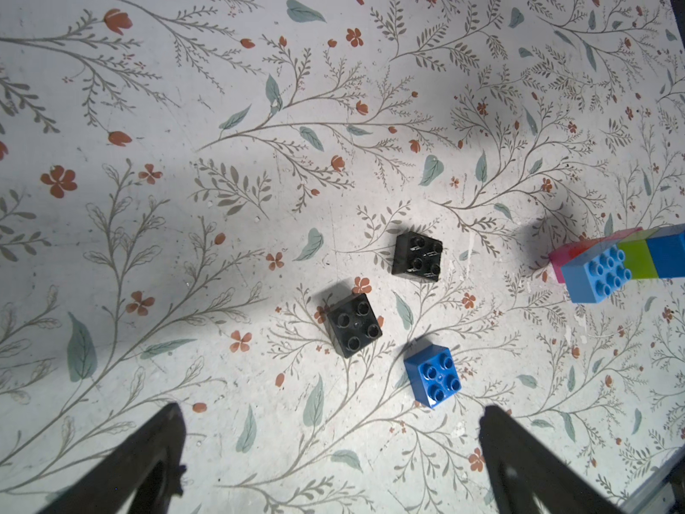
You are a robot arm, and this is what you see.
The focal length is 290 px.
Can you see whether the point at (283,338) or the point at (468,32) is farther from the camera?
point at (468,32)
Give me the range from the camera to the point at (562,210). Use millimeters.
316
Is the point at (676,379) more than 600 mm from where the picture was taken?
nope
